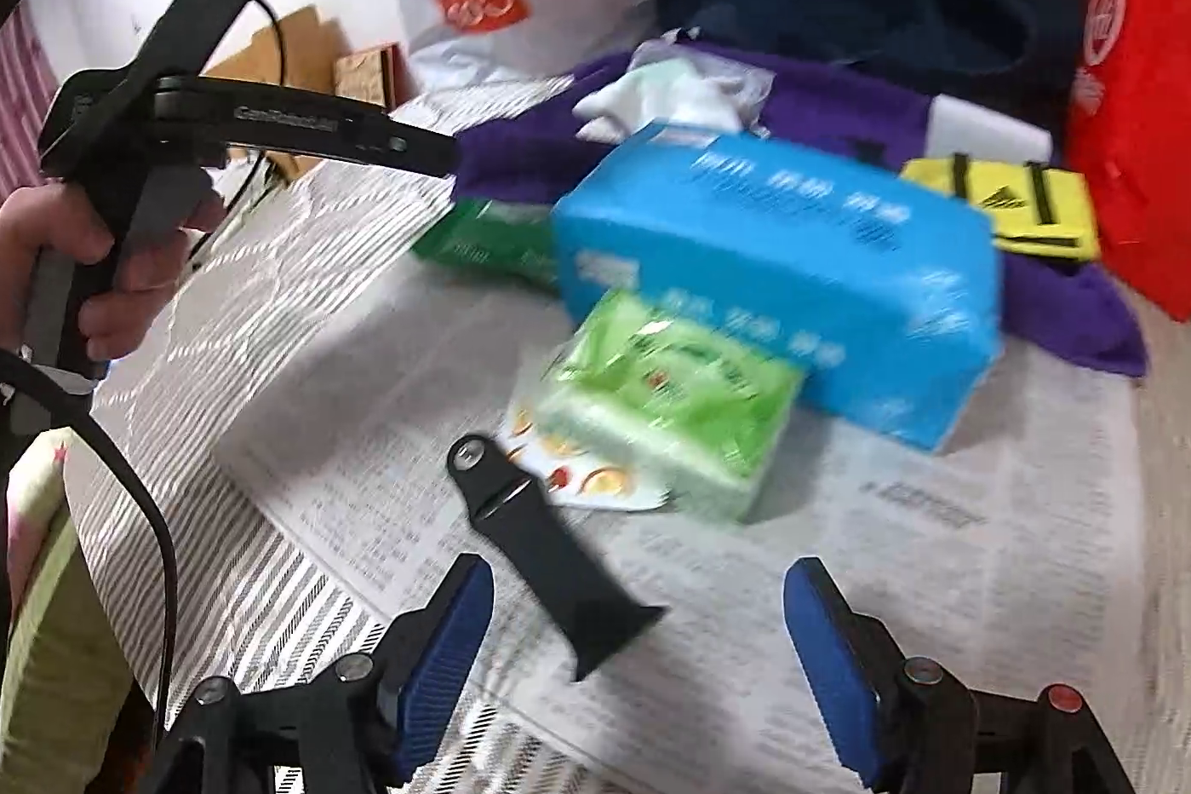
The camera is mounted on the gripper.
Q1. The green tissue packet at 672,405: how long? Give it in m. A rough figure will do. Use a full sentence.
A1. End to end, the green tissue packet at 672,405 spans about 0.07 meters.

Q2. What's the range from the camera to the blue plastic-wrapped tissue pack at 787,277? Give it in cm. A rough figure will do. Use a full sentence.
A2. Along the camera's viewing axis, the blue plastic-wrapped tissue pack at 787,277 is 15 centimeters out.

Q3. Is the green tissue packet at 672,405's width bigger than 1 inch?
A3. yes

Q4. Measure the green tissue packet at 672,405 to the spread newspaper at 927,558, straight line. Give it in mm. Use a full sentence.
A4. The direct distance between the green tissue packet at 672,405 and the spread newspaper at 927,558 works out to 97 millimeters.

